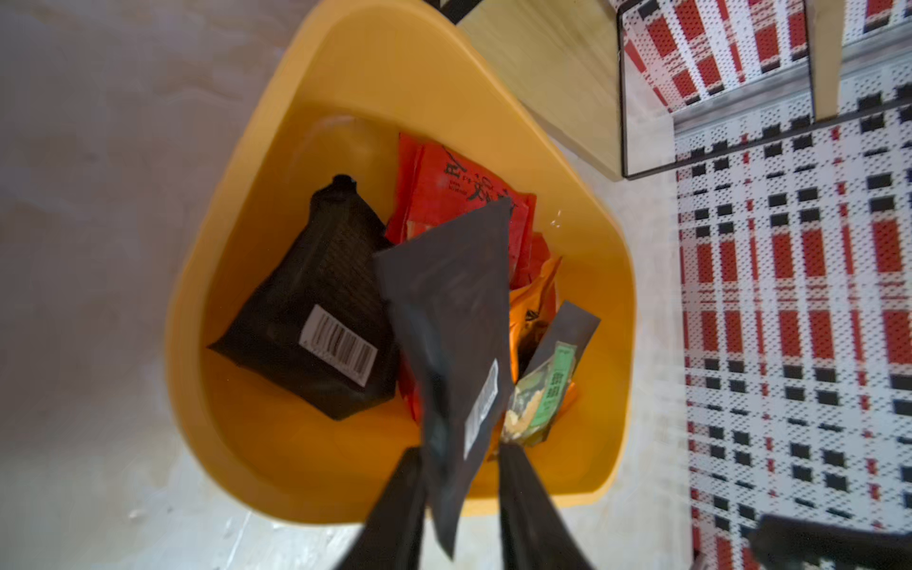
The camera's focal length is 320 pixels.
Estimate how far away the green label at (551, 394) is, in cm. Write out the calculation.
Real size ≈ 4.9 cm
Edge pixels: (542, 425), (568, 344)
Apparent size = √((568 − 542)² + (425 − 344)²) = 85 px
Depth = focal length × real size / apparent size = 320 × 4.9 / 85 = 18.4 cm
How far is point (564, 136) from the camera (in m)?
0.292
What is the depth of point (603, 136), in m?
0.346
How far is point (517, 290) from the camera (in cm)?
16.5
